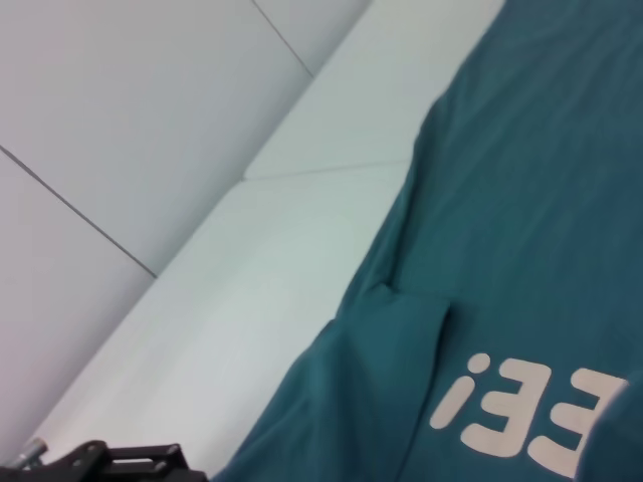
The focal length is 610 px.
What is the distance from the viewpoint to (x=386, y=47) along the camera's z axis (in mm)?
809

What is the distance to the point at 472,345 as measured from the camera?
36.2 centimetres

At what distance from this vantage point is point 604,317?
315mm

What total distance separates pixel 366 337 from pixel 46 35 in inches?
22.45

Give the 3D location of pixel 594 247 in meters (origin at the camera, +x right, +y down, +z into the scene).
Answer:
(0.152, 0.002, 0.351)

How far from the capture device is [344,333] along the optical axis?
42.9 cm

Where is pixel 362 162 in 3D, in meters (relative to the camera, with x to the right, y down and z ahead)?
(0.036, -0.086, 0.633)

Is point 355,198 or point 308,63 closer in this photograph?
point 355,198

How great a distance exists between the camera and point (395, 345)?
0.392m

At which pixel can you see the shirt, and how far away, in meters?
(522, 251), 0.385 meters

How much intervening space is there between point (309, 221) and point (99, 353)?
0.336m

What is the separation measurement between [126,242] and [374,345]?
511 millimetres

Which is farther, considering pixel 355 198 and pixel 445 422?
pixel 355 198

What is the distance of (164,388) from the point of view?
1.929ft

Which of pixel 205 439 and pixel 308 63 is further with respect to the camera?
pixel 308 63

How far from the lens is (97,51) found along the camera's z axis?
766 millimetres

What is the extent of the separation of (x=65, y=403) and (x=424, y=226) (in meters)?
0.501

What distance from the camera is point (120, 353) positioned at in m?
0.715
